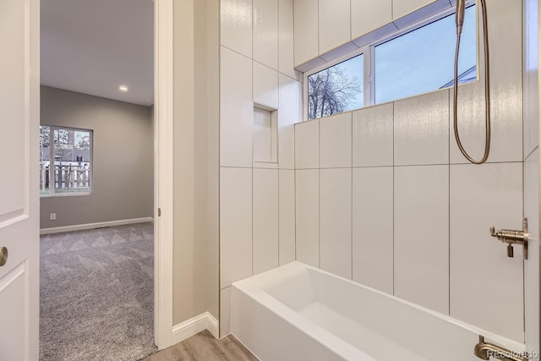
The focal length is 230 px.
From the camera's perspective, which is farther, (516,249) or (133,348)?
(133,348)

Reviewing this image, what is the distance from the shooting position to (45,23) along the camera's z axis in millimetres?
2459

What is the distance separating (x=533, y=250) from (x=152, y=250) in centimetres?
375

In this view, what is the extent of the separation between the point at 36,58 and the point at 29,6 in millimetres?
191

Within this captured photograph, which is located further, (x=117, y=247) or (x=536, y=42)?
(x=117, y=247)

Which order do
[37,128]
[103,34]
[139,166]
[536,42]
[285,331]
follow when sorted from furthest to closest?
1. [139,166]
2. [103,34]
3. [285,331]
4. [37,128]
5. [536,42]

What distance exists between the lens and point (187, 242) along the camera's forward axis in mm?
1595

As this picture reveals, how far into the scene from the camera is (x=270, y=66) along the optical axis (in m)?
1.88

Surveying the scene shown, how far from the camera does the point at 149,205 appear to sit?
5344 millimetres

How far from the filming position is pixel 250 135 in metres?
1.73

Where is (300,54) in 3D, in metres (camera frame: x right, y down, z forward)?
(0.27, -1.13, 2.02)

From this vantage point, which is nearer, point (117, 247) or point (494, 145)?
point (494, 145)

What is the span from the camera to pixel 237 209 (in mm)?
1641

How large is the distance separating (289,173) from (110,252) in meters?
2.95

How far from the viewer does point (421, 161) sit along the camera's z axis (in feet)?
4.45

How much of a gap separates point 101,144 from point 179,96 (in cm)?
424

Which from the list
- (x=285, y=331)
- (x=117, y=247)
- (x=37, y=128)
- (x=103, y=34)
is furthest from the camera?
(x=117, y=247)

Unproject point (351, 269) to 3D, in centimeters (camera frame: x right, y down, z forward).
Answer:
(61, 67, 170)

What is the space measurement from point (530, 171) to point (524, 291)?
2.39ft

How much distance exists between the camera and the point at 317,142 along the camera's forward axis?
1.90 metres

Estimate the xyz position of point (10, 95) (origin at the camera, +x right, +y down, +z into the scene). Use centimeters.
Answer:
(-91, -30, 80)

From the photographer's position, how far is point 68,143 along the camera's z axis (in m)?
4.48

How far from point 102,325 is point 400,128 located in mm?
2496
